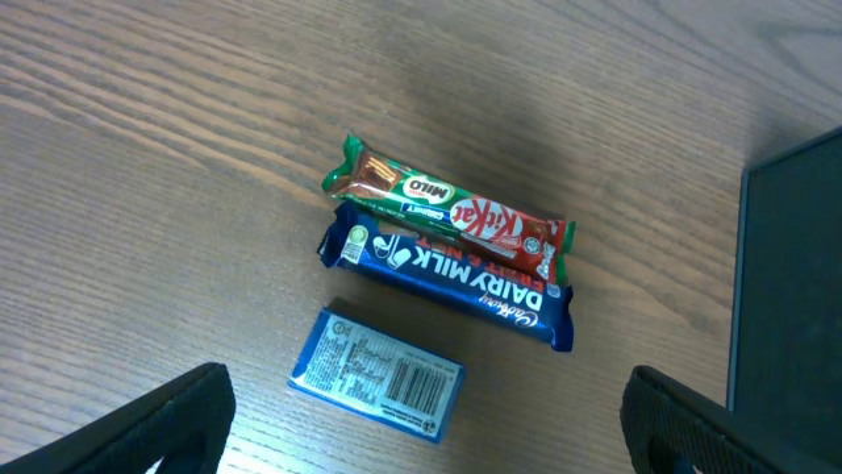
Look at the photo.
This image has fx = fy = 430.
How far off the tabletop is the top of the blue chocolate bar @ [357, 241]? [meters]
0.02 m
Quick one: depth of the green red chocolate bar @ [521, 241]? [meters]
0.23 m
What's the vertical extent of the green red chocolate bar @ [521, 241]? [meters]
0.02 m
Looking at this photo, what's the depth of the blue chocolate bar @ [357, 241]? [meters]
0.22 m
